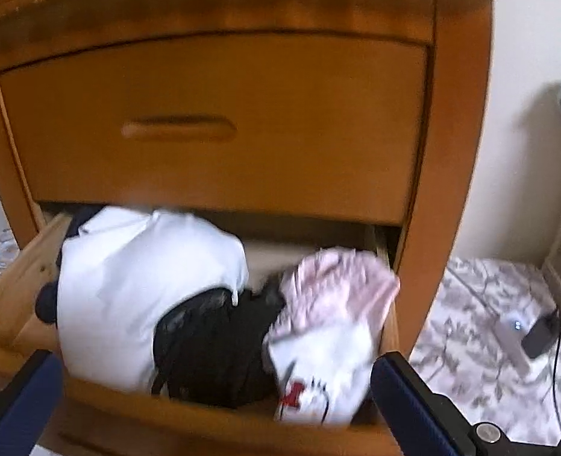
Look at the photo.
Q: distance from camera to pixel x=231, y=304?
A. 14.6 centimetres
B. 20.9 centimetres
C. 29.8 centimetres
A: C. 29.8 centimetres
Q: how far away is pixel x=419, y=183 from the camera in this shot
A. 27.8 centimetres
B. 118.9 centimetres
C. 57.5 centimetres
A: A. 27.8 centimetres
Q: The smooth white folded garment at pixel x=140, y=295 is how far from pixel x=46, y=409?
A. 7.7 centimetres
B. 12.7 centimetres
C. 20.7 centimetres
A: C. 20.7 centimetres
